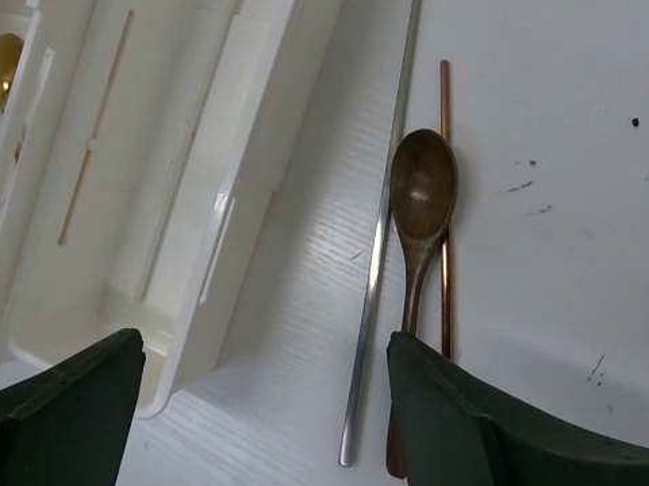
The silvery chopstick located at (380,238) is located 125 millimeters from the end effector's fingertips.
From the fingertips, the nearer of the brown chopstick located at (445,116) and the tray located at (231,157) is the tray.
Ignoring sideways offset, the brown spoon located at (423,197) is ahead of the fingertips along the gripper's axis by 97 millimeters.
